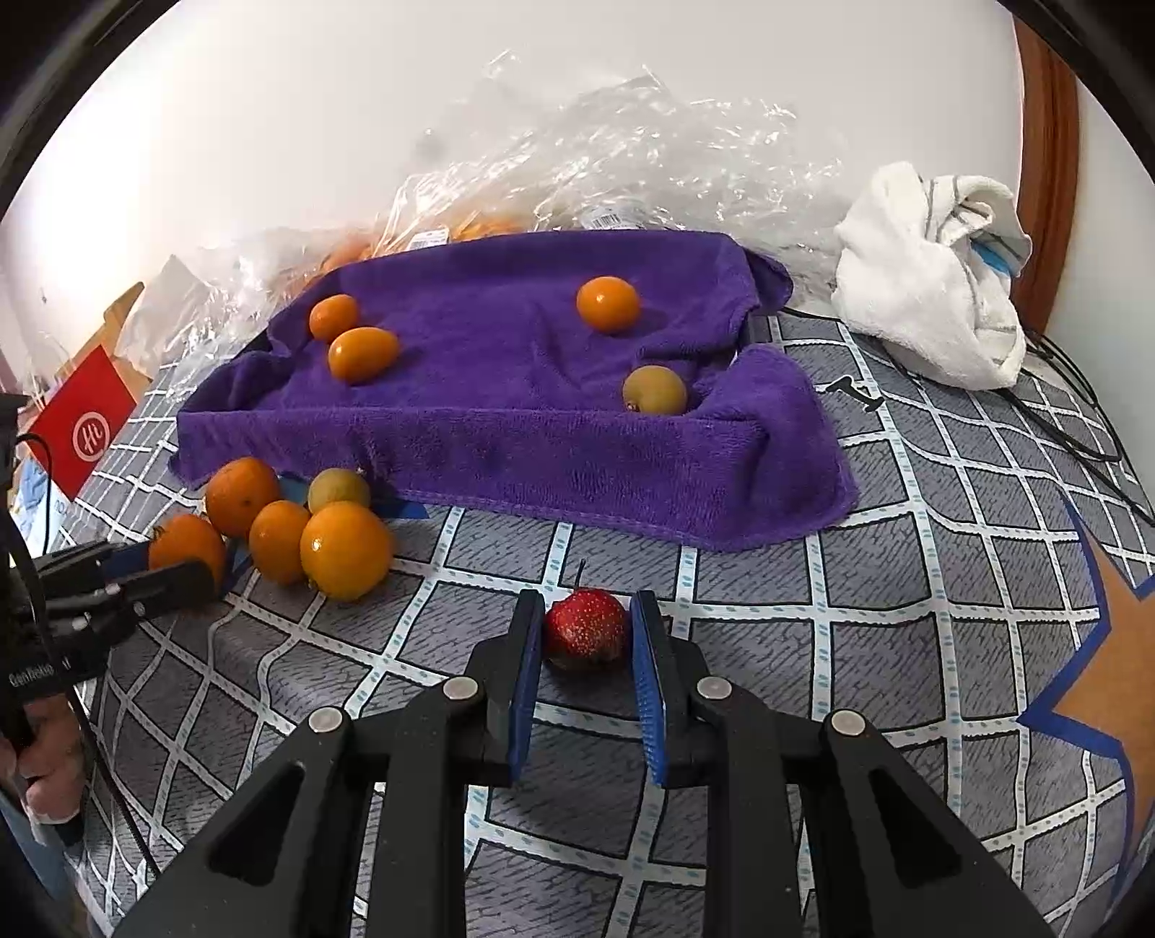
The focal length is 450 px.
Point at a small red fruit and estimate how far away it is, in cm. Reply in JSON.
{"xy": [587, 626], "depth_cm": 10.5}
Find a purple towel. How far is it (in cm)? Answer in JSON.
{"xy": [503, 333], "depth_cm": 24.4}
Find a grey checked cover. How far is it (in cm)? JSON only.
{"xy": [932, 613], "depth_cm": 10.1}
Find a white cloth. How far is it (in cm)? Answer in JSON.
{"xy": [916, 284], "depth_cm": 16.1}
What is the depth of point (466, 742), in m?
0.066
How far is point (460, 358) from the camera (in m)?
0.232
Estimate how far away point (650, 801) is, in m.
0.090
